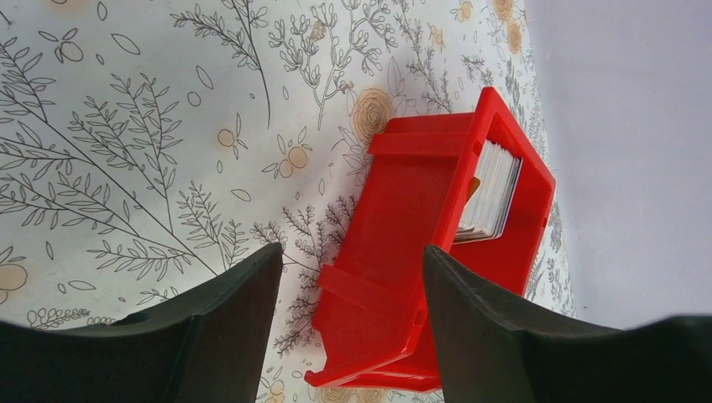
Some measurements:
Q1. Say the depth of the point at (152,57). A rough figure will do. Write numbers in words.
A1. One hundred fifty-one millimetres.

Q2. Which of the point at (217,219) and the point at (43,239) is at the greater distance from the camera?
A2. The point at (217,219).

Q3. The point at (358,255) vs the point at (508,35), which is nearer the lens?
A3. The point at (358,255).

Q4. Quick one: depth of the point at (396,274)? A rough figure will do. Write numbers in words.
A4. One hundred eighty-nine millimetres.

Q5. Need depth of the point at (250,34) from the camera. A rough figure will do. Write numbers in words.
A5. One hundred seventy-seven millimetres.

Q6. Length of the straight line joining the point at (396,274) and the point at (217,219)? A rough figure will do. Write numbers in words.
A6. Ninety-five millimetres.

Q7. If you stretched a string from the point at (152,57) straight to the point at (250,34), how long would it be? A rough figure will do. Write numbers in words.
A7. Forty-eight millimetres.

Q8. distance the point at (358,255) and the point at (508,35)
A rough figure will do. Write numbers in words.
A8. Two hundred seventy-two millimetres.

